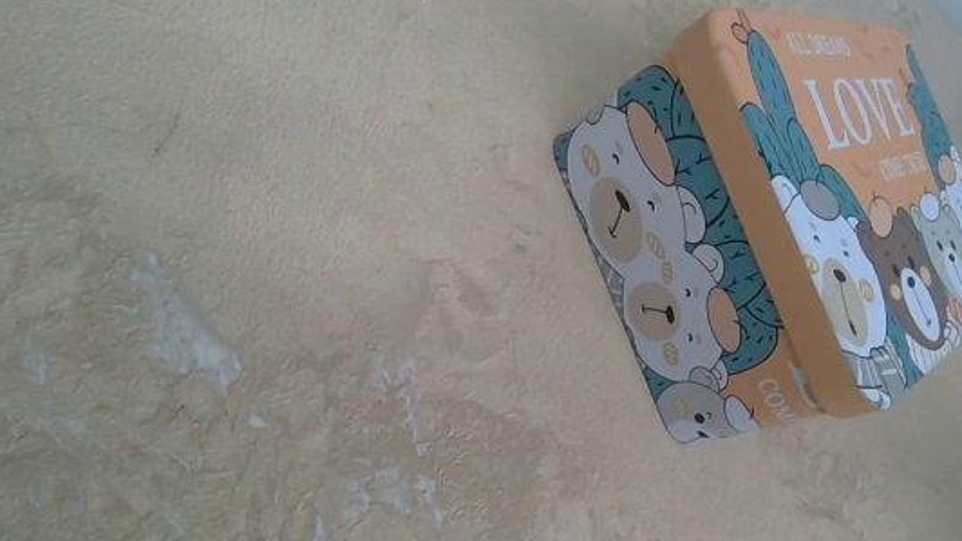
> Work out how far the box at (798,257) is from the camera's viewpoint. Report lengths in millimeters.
200mm.
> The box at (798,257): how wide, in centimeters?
I'd put it at 12cm.
